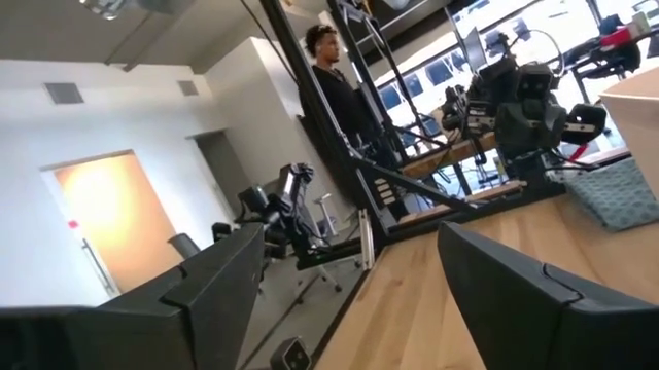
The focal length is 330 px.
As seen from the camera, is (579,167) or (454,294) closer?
(454,294)

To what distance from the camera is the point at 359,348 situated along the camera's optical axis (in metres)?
0.483

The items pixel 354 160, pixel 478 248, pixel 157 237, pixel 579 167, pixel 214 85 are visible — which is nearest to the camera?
pixel 478 248

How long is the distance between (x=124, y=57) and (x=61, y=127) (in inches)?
43.41

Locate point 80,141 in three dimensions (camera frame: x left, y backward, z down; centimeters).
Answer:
(245.9, -330.4, -43.1)

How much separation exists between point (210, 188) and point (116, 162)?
1.112 m

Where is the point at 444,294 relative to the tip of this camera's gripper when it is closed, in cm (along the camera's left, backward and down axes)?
(-17.0, -40.6, 15.2)

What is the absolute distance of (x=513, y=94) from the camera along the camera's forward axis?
1.750ft

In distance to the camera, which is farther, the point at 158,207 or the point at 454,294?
the point at 158,207

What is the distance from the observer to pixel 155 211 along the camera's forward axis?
3.671 meters

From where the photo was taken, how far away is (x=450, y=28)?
4343 mm

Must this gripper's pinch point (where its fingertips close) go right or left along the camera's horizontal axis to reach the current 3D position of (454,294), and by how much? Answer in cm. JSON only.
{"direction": "right", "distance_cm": 2.6}

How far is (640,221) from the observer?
1.455 feet

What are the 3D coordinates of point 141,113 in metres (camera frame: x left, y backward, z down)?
(2.196, -3.928, -0.839)

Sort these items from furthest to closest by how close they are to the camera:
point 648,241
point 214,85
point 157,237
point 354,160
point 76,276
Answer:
point 214,85 → point 157,237 → point 76,276 → point 354,160 → point 648,241

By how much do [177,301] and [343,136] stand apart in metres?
0.792

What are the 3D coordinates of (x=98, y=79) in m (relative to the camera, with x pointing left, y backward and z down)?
(2.531, -3.660, -1.160)

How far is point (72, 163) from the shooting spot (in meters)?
3.203

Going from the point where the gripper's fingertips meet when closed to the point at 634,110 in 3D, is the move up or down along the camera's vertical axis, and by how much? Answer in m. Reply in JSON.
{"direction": "up", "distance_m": 0.071}

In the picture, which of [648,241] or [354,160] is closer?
[648,241]

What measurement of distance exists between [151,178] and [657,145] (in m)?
4.168

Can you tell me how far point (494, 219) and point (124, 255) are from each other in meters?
3.542

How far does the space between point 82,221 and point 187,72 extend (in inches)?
99.72

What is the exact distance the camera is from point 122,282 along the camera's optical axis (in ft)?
10.429

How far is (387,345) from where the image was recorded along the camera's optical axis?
45.8 centimetres

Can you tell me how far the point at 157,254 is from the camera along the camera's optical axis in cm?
351.6

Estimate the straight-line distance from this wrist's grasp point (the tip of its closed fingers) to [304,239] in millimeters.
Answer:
864
